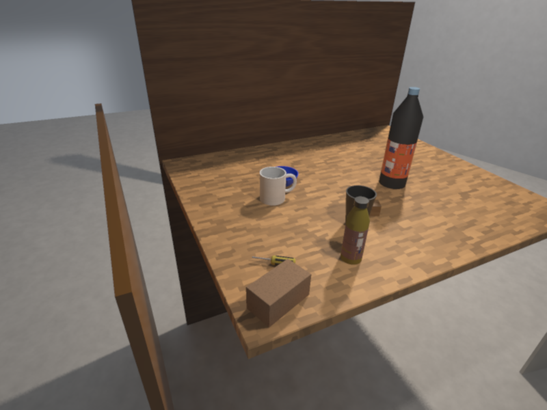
Seen from the camera, which is farther off, the bottle at (355, 232) or the box at (277, 292)? Reply in plain English. It would be the bottle.
I want to know how far the mug at (274, 186) is from the camera. Reply in plain English. 98.2cm from the camera.
What distance separates the screwdriver at (277, 260) from the mug at (274, 186)? Reply in plain English. Best guess: 27.0cm.
How far is the screwdriver at (277, 260) from where the picture was taken? Reply in plain English. I'd estimate 78.1cm.
Roughly how far is the box at (277, 292) from the point at (273, 308) in the actual scene? Reply in plain English. Somewhere around 3.2cm.
Need to know if the point at (46, 226) is further from the camera than the point at (478, 240). Yes
What is the distance between the camera and the point at (163, 326)? Reply in plain English. Its depth is about 173.8cm.
I'm checking: the point at (364, 203) further than 49cm from the camera? Yes
